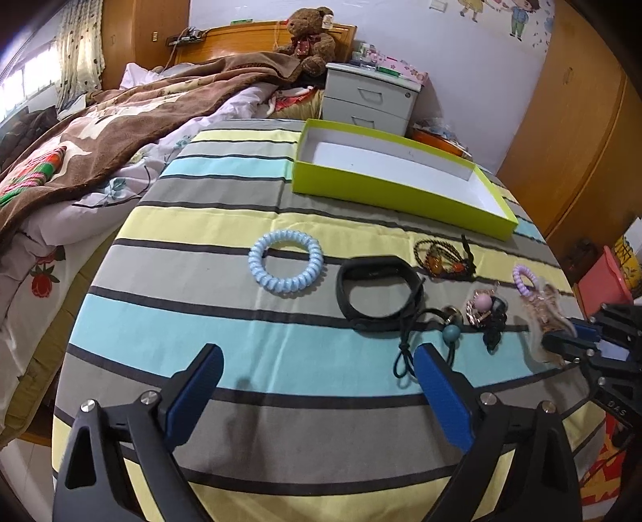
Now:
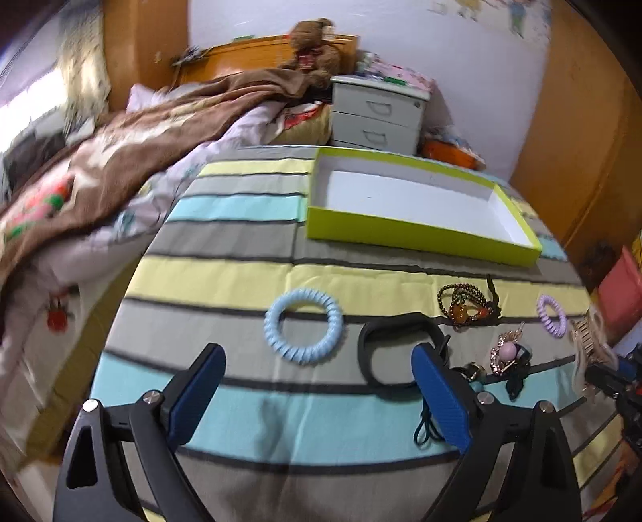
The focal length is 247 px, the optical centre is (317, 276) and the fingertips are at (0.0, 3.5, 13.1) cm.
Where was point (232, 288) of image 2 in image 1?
[218, 231]
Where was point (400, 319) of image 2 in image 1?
[377, 259]
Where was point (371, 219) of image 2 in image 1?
[353, 176]
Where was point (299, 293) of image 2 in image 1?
[283, 233]
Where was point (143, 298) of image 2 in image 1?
[131, 241]
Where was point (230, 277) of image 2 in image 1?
[217, 222]
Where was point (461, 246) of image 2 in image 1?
[438, 210]
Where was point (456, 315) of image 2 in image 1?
[431, 264]
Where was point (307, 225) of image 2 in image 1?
[293, 181]
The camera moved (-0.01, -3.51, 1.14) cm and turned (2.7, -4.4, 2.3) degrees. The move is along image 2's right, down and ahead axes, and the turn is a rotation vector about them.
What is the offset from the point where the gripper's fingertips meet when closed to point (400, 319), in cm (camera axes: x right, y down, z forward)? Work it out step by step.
Same point in image 1: (377, 259)
Lens distortion: small
With the camera's turn undone = (377, 259) rotated by (-2.7, 4.4, -2.3) degrees = (397, 268)
Shift in y = 268 - 319 = -51 px
Pixels from centre = 268 - 276 = -8 px
Depth = (focal length · move down - pixels from centre · move ahead) / shift = (247 · (-3.51) - (-8) · 1.14) / (-51) = (-866.97 - (-9.12)) / (-51) = -857.85 / (-51) = 16.8 cm
Right of the camera ≈ 6.0 cm
Down from the camera ≈ 3.1 cm
From the fingertips = (right, down, depth) - fingertips = (6.0, 3.1, 16.8) - (0.0, 3.5, 13.1) = (6.0, -0.4, 3.7) cm
Between the fingers? no
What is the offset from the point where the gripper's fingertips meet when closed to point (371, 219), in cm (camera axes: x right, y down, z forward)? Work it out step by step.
Same point in image 1: (353, 176)
Lens distortion: too large to triangulate
Depth by eye ≈ 19.8 cm
Right of the camera ≈ 4.5 cm
Down from the camera ≈ -4.7 cm
From the fingertips = (right, down, depth) - fingertips = (4.5, -4.7, 19.8) - (0.0, 3.5, 13.1) = (4.5, -8.2, 6.7) cm
Between the fingers? no
